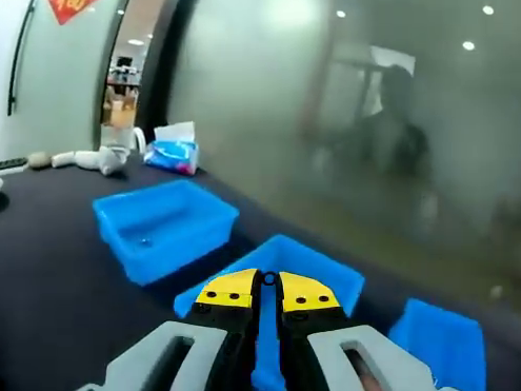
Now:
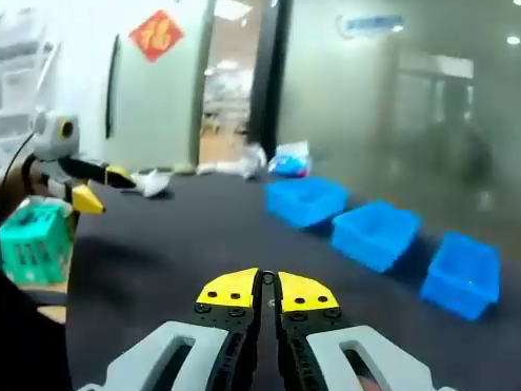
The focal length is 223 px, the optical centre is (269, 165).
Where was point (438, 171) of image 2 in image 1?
[389, 184]
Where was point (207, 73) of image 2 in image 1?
[119, 39]
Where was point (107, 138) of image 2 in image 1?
[9, 114]
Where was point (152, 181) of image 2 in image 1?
out of view
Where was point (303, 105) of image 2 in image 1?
[200, 75]
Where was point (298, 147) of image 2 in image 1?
[182, 130]
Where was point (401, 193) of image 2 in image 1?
[326, 210]
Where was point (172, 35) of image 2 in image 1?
out of view
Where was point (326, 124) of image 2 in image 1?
[225, 101]
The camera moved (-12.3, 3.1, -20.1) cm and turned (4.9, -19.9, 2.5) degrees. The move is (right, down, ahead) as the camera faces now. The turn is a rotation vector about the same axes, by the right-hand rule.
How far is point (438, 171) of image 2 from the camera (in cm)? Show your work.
Match in image 1: (389, 184)
Lens distortion: too large to triangulate
Estimated depth ≈ 44.0 cm
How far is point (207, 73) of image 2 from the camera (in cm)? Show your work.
Match in image 1: (119, 39)
Lens distortion: too large to triangulate
Estimated depth ≈ 164.5 cm
